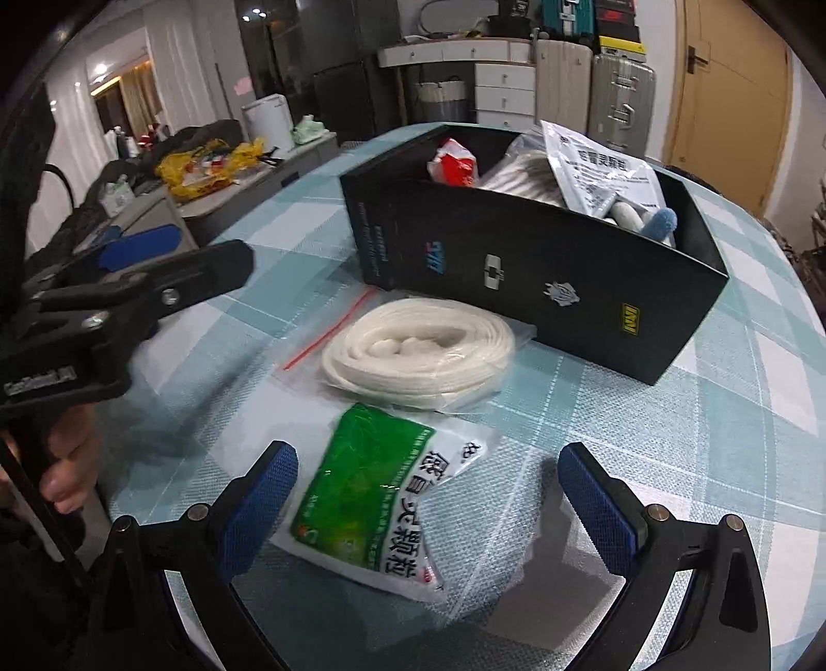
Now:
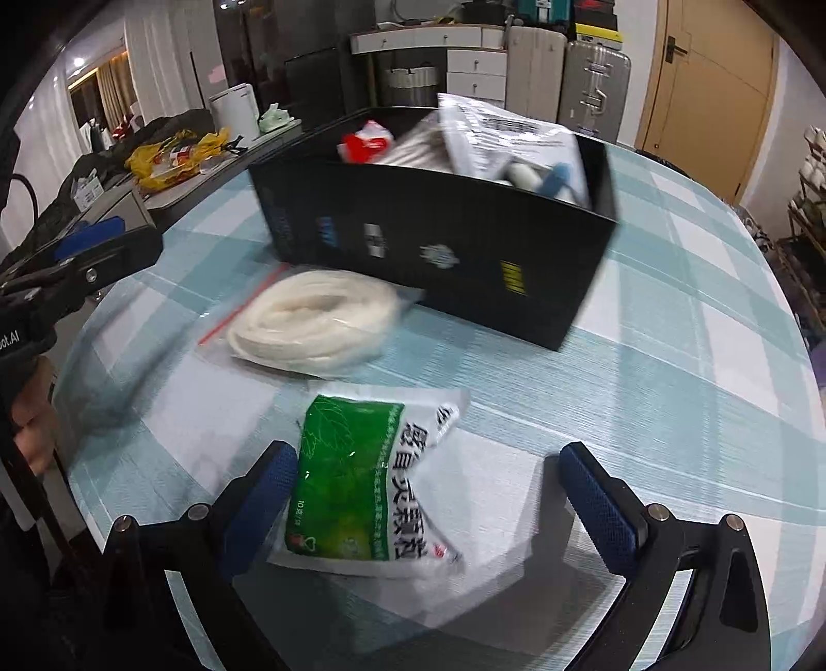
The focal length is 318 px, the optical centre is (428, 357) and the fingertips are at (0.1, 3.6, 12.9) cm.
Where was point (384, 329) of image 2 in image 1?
[507, 364]
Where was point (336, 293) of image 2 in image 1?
[451, 325]
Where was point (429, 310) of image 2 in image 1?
[540, 345]
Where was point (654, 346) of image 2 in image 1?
[724, 377]
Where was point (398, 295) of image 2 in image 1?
[512, 329]
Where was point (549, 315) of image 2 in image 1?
[653, 354]
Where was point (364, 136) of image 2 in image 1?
[452, 155]
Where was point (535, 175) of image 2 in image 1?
[637, 216]
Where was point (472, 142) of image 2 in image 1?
[575, 175]
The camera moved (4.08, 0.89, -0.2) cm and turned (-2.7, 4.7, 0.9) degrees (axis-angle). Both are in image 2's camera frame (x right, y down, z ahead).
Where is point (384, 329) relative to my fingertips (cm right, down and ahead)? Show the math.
Match in image 1: (507, 364)
Lens distortion: small
Without the rotation = (507, 364) rotated by (2.7, -4.7, -0.9) degrees = (480, 348)
Parallax in x = 480 - 384 = 96 px
Pixels from centre = 480 - 428 = 52 px
Depth = (focal length * move right - pixels from centre * move ahead) / parallax = (318 * 4.08 - 52 * (-0.2)) / 96 = (1297.44 - (-10.4)) / 96 = 1307.84 / 96 = 13.6 cm
Right of the camera = (x - centre x) * depth / focal length = (384 - 428) * 13.6 / 318 = -1.9 cm
Down from the camera = (y - centre y) * depth / focal length = (329 - 357) * 13.6 / 318 = -1.2 cm
Offset = (right, down, depth) - fingertips = (-1.9, -1.2, 13.6) - (0.1, 3.6, 12.9) = (-2.0, -4.8, 0.7) cm
Between the fingers? no
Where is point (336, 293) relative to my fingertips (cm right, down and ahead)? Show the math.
Match in image 1: (451, 325)
Lens distortion: small
Without the rotation = (451, 325) rotated by (2.7, -4.7, -0.9) degrees = (424, 310)
Parallax in x = 424 - 336 = 88 px
Pixels from centre = 424 - 428 = -4 px
Depth = (focal length * move right - pixels from centre * move ahead) / parallax = (318 * 4.08 - (-4) * (-0.2)) / 88 = (1297.44 - 0.8) / 88 = 1296.64 / 88 = 14.7 cm
Right of the camera: about -4.5 cm
Down from the camera: about -3.1 cm
Offset = (right, down, depth) - fingertips = (-4.5, -3.1, 14.7) - (0.1, 3.6, 12.9) = (-4.6, -6.7, 1.8) cm
Between the fingers? no
